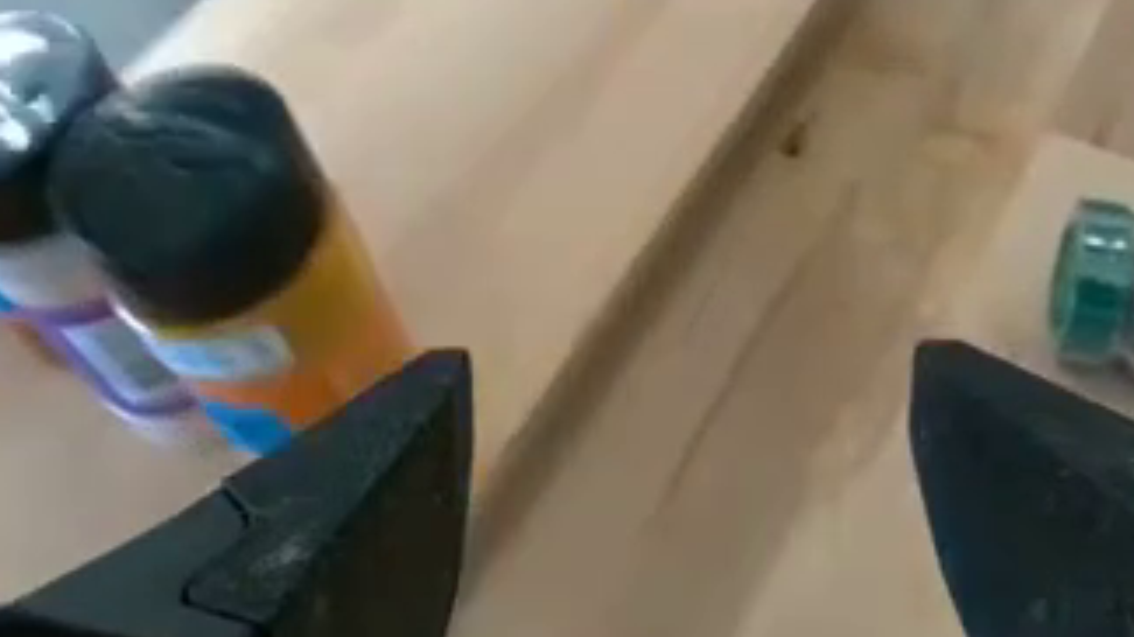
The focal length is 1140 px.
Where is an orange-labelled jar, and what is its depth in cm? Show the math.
Position in the image: (194, 194)
Edge pixels: (126, 315), (326, 186)
Apparent size = √((326 - 126)² + (315 - 186)²) = 238 px
Real size ≈ 4.2 cm
Distance = focal length × real size / apparent size = 1140 × 4.2 / 238 = 20.1 cm
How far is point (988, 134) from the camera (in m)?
0.372
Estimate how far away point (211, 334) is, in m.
0.205
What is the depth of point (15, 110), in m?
0.212
